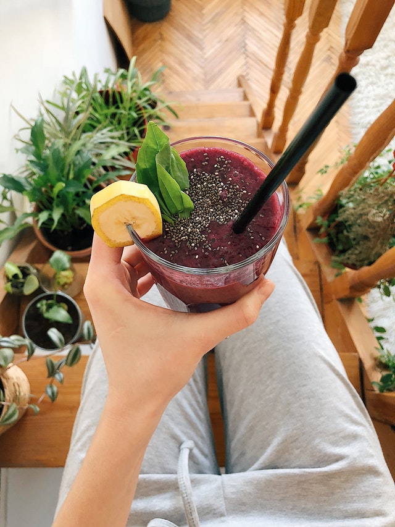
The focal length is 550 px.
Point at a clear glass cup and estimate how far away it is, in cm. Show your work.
Position in the image: (218, 278)
Edges: (189, 310), (256, 149)
Span in pixels = √((256 − 189)² + (310 − 149)²) = 174 px
True span ≈ 10.2 cm
Distance = focal length × true span ÷ span in pixels = 550 × 10.2 ÷ 174 = 32.2 cm
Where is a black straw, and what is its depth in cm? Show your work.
Position in the image: (299, 146)
Edges: (235, 232), (351, 76)
Span in pixels = √((351 − 235)² + (232 − 76)²) = 194 px
True span ≈ 8.8 cm
Distance = focal length × true span ÷ span in pixels = 550 × 8.8 ÷ 194 = 24.9 cm
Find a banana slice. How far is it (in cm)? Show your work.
Position in the image: (125, 212)
Edges: (91, 211), (160, 215)
Span in pixels = √((160 − 91)² + (215 − 211)²) = 69 px
True span ≈ 3.6 cm
Distance = focal length × true span ÷ span in pixels = 550 × 3.6 ÷ 69 = 28.7 cm
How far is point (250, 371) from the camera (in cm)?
41.3
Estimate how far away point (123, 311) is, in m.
0.322
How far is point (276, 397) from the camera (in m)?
0.395
